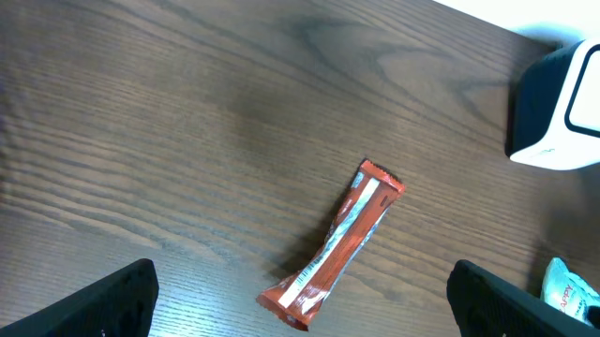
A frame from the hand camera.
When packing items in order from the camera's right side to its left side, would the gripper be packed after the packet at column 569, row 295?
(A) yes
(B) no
(A)

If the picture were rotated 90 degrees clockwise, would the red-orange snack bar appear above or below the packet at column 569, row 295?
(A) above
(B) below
(A)

